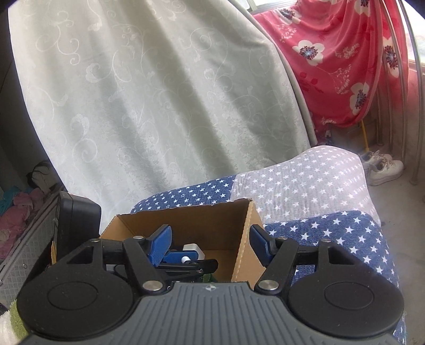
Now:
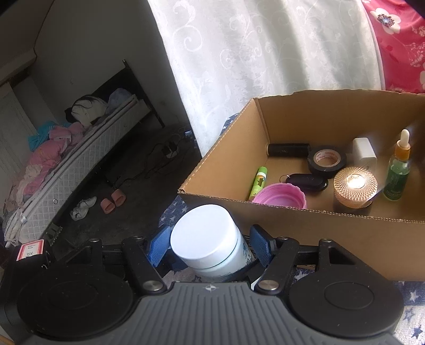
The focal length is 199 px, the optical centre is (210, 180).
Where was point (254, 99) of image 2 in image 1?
[117, 216]
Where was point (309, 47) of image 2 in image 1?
[219, 110]
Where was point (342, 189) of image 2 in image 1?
hidden
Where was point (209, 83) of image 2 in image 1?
[108, 185]
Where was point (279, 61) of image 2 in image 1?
[190, 132]
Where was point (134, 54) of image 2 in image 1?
hidden
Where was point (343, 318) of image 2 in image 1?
on the gripper
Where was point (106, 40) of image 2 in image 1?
hidden
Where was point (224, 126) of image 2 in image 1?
hidden
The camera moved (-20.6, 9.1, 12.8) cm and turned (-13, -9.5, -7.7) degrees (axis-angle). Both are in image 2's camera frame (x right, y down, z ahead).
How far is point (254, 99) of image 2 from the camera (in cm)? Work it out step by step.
Same point in image 1: (117, 216)
Lens distortion: too large to triangulate
Depth by eye: about 29.7 cm
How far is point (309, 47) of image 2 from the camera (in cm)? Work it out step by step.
Same point in image 1: (219, 110)
Lens distortion: too large to triangulate
Depth by eye: about 66.7 cm
